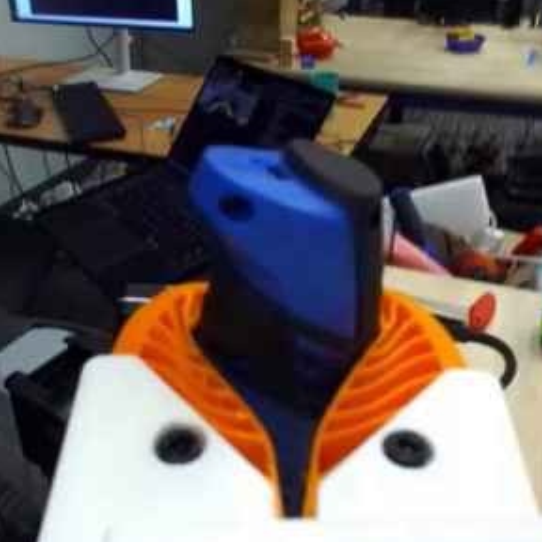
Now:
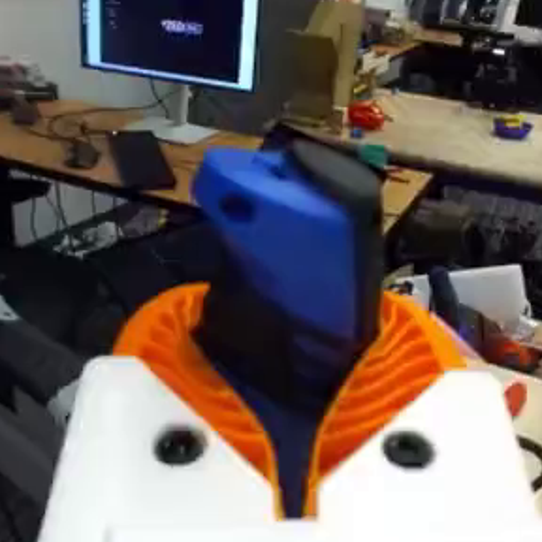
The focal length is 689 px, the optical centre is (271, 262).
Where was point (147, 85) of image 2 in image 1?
[84, 34]
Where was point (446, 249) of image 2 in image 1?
[409, 171]
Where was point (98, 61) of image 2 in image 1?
[29, 13]
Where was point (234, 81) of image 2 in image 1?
[173, 20]
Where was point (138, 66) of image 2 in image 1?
[71, 15]
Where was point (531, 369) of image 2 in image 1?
[500, 279]
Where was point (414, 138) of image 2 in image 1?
[366, 61]
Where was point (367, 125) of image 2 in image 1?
[317, 53]
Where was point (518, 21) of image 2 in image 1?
out of view
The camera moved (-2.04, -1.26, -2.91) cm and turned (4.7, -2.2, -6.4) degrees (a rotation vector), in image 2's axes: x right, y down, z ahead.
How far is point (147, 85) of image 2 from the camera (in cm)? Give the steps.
Same point in image 1: (84, 34)
Lens distortion: small
Corrected for the turn = (84, 34) rotated by (-4.7, 2.2, 6.4) degrees = (139, 80)
Shift in x = 139 − 147 = -8 px, too small to triangulate
Depth by eye ≈ 323.2 cm
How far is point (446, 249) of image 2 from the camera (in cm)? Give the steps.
Same point in image 1: (409, 171)
Lens distortion: small
Corrected for the turn = (409, 171) rotated by (-4.7, 2.2, 6.4) degrees = (442, 245)
Shift in x = 442 − 446 = -4 px, too small to triangulate
Depth by eye ≈ 280.9 cm
